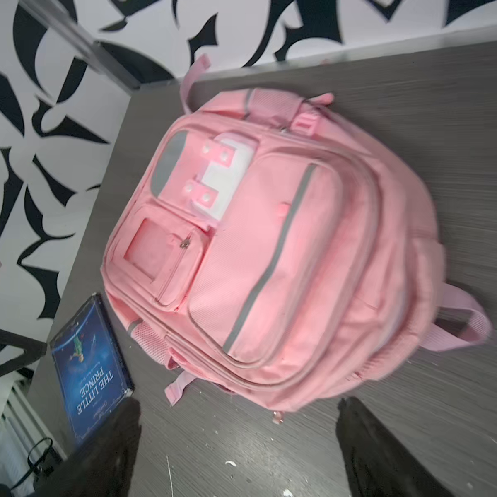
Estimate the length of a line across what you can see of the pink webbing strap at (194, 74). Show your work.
True size: about 10.6 cm
Opposite edges: (182, 106), (203, 54)
Apparent size = sqrt((203 - 182)^2 + (106 - 54)^2) = 56 px
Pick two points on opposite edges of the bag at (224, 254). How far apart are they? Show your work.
True size: about 42.7 cm
Opposite edges: (113, 308), (408, 167)
Apparent size = sqrt((408 - 113)^2 + (308 - 167)^2) = 327 px
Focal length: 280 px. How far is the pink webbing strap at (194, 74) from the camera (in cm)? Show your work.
Distance = focal length * true size / apparent size = 280 * 10.6 / 56 = 53.0 cm
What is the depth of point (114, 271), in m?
0.438
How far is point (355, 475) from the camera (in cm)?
8.2
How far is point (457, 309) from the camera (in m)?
0.269
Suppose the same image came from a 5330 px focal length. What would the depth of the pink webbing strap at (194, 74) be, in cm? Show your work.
Distance = focal length * true size / apparent size = 5330 * 10.6 / 56 = 1008.9 cm
